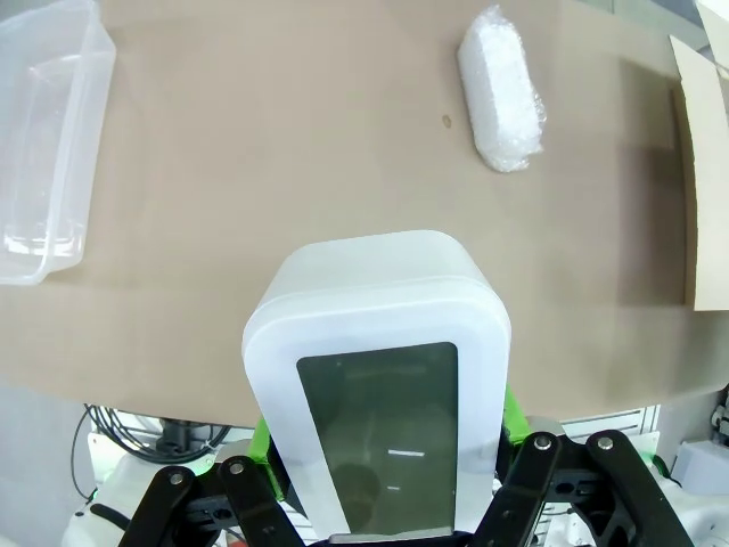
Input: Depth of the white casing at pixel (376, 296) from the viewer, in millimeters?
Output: Somewhere near 99 millimeters.
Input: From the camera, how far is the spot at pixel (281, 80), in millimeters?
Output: About 429 millimeters from the camera.
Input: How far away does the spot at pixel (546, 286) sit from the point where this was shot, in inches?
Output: It's about 18.2 inches away.
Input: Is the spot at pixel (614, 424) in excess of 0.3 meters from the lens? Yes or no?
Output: Yes
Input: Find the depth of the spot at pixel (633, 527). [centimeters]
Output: Its depth is about 6.8 centimeters.
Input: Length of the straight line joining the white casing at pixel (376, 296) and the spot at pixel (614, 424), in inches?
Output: Somewhere around 30.0 inches.
